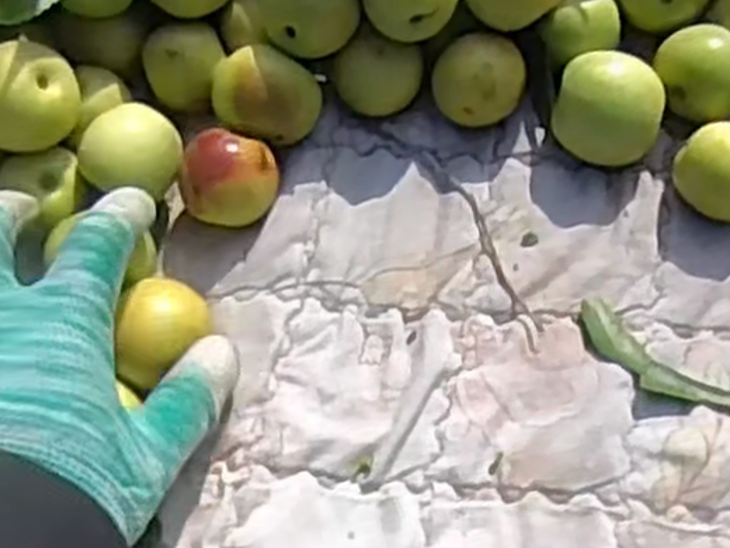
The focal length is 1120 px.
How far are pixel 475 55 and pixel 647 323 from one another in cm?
11.4

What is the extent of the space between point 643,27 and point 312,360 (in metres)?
0.176

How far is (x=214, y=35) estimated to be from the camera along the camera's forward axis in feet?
1.401

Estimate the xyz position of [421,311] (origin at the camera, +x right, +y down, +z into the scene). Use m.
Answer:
(0.020, 0.013, 0.401)

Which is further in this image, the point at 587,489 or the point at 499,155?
the point at 499,155

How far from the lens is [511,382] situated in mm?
387

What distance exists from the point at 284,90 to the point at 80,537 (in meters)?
0.175

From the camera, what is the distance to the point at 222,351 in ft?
1.215

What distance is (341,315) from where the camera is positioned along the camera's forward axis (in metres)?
0.400

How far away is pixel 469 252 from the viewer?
15.99 inches

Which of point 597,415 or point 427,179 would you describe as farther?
point 427,179

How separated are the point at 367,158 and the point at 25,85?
0.126m

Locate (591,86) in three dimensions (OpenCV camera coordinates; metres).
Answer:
(0.081, -0.067, 0.399)

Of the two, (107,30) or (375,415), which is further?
(107,30)

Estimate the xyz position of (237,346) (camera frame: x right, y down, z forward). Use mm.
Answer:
(-44, 25, 388)

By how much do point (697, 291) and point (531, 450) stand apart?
8.4 cm

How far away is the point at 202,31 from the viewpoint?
0.425 metres

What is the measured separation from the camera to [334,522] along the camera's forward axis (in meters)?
0.370

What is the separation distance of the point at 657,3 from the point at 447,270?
4.99 inches

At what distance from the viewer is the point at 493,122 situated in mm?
426

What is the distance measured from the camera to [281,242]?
404 millimetres
